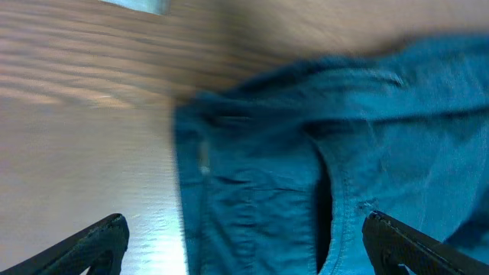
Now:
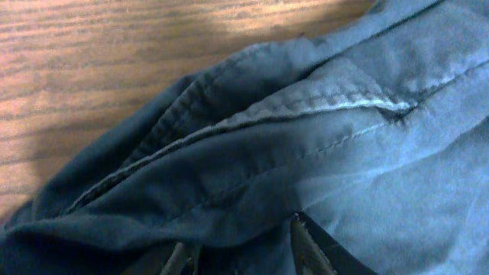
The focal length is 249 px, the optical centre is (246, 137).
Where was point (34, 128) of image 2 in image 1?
[214, 60]
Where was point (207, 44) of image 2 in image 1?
[306, 45]
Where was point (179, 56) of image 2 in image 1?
[290, 47]
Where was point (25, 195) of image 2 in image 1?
[201, 91]
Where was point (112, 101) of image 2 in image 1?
[253, 59]
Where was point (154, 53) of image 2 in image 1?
[279, 41]
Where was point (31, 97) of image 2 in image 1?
[217, 45]
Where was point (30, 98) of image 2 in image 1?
[216, 45]
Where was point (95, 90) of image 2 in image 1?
[247, 51]
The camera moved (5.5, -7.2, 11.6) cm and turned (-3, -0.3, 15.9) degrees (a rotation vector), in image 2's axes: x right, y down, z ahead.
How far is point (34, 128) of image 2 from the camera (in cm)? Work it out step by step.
Same point in image 1: (214, 60)
Lens distortion: small
Without the rotation = (214, 60) rotated by (3, 0.3, -15.9) degrees = (193, 58)
Shift in x = 193 - 34 = 159 px
Pixels from centre = 193 - 246 = -53 px
Depth = (focal length * move right - pixels from centre * move ahead) / shift = (249 * 5.5 - (-53) * 11.6) / 159 = (1369.5 - (-614.8)) / 159 = 1984.3 / 159 = 12.5 cm
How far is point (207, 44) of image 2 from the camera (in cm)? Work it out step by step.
Same point in image 1: (306, 45)
Lens distortion: small
Without the rotation = (306, 45) rotated by (3, 0.3, -15.9) degrees = (279, 16)
Shift in x = 279 - 207 = 72 px
Pixels from centre = 279 - 246 = 33 px
Depth = (focal length * move right - pixels from centre * move ahead) / shift = (249 * 5.5 - 33 * 11.6) / 72 = (1369.5 - 382.8) / 72 = 986.7 / 72 = 13.7 cm
